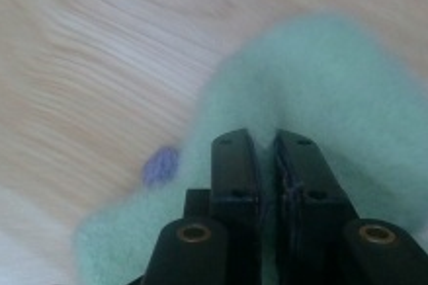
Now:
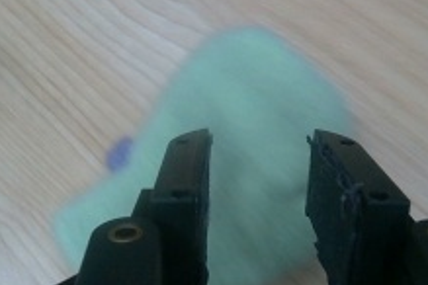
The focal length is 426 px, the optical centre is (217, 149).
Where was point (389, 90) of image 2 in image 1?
hidden
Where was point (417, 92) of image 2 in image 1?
hidden
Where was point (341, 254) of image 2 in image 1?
on the gripper
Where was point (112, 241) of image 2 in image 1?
on the gripper
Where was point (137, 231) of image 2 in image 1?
on the gripper
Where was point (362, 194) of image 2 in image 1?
on the gripper
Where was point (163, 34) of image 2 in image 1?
out of view
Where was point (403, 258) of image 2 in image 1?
on the gripper
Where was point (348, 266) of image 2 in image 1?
on the gripper
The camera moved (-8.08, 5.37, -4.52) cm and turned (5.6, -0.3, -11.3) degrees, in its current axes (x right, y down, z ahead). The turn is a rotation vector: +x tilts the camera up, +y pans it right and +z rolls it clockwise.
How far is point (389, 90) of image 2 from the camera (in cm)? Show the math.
Match in image 1: hidden, so can't triangulate
Depth by eye ≈ 17.8 cm
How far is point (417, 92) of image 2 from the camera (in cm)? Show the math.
Match in image 1: hidden, so can't triangulate
Depth by eye ≈ 17.7 cm
